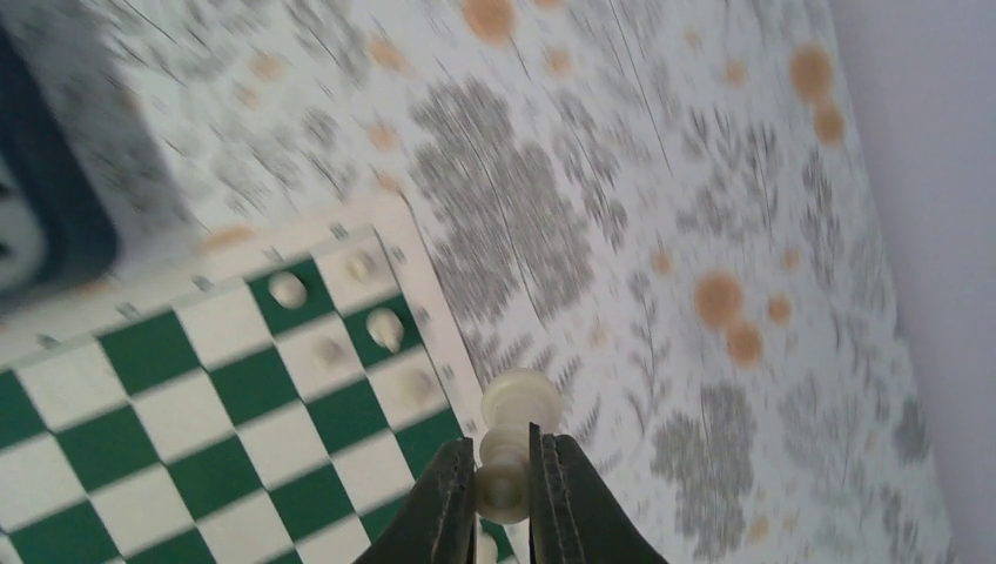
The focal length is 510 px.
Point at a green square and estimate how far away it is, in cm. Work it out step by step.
Pixel: (150, 351)
Endpoints: (137, 323), (162, 382)
Size in the image = √((162 − 137)² + (382 − 323)²) = 64 px
Physical size ≈ 3.2 cm
Depth = focal length × physical size / size in the image = 510 × 3.2 / 64 = 25.5 cm
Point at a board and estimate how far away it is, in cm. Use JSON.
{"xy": [202, 447], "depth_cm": 26.6}
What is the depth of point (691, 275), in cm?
34.4
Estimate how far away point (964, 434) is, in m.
0.388
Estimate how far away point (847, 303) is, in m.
0.382
